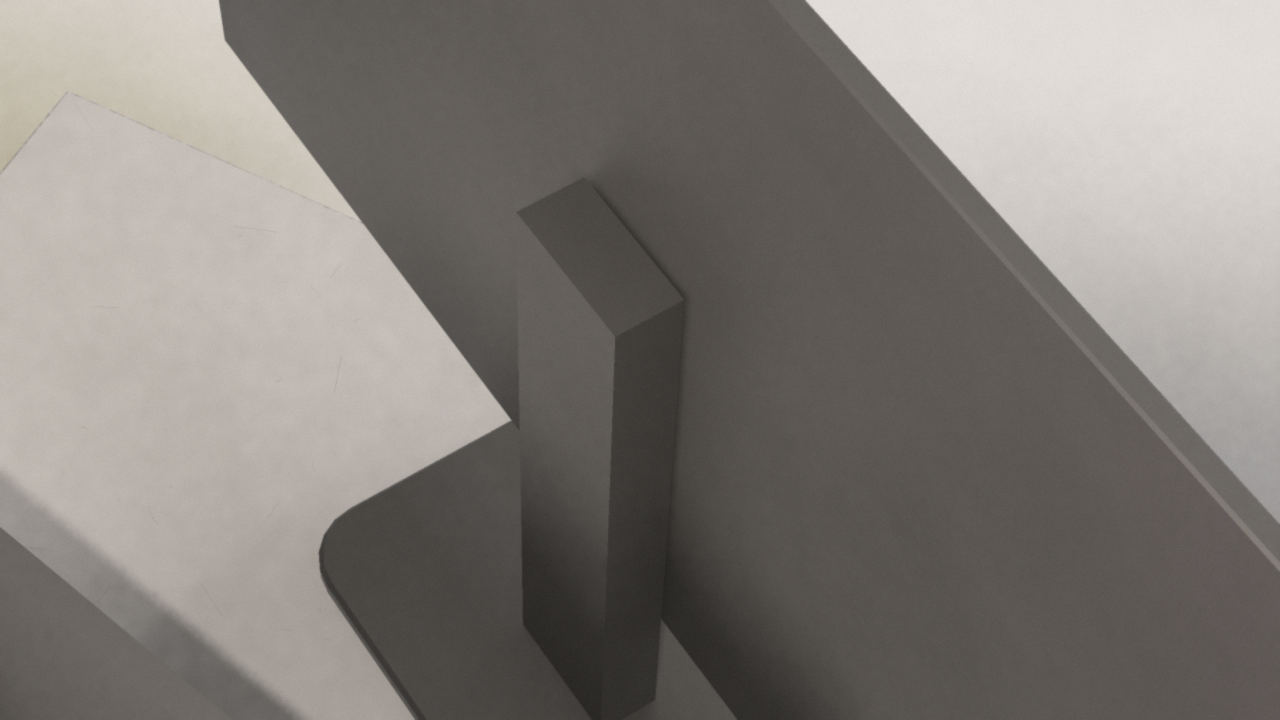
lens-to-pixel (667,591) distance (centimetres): 99.4
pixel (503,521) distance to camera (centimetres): 110.7
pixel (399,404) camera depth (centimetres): 114.7
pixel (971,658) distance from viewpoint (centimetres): 78.3
